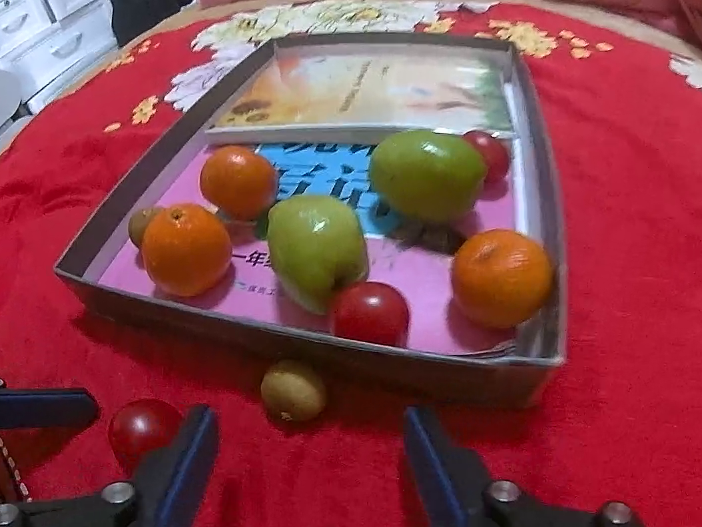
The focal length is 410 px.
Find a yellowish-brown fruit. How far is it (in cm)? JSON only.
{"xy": [294, 390], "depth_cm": 13.9}
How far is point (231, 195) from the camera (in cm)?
19.0
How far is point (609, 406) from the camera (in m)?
0.118
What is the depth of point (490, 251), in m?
0.133
